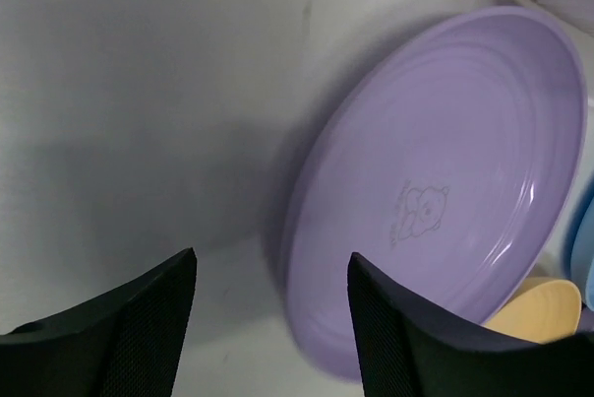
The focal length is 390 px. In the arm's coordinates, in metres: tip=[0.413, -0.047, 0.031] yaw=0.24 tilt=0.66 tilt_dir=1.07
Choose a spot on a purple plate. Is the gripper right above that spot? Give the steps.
Purple plate: pixel (438, 173)
Going straight down, the gripper lands at: (252, 238)
Offset right in the image ~ 0.102 m
Offset up in the image ~ 0.015 m
Image right, in the arm's axes = (cos(yaw), sin(yaw)) = (cos(0.24), sin(0.24)) = (0.971, 0.238)
Image up, in the arm's axes = (-sin(yaw), cos(yaw)) = (-0.238, 0.971)
Move = offset right * image right + offset up * image up = 0.102 * (0.971, 0.238) + 0.015 * (-0.238, 0.971) = (0.095, 0.039) m
Goal = tip + move = (0.413, -0.047) + (0.095, 0.039) = (0.508, -0.008) m
Distance to move = sqrt(0.095**2 + 0.039**2) = 0.103 m
Lined up (within 0.02 m)? 0.103 >= 0.02, so no
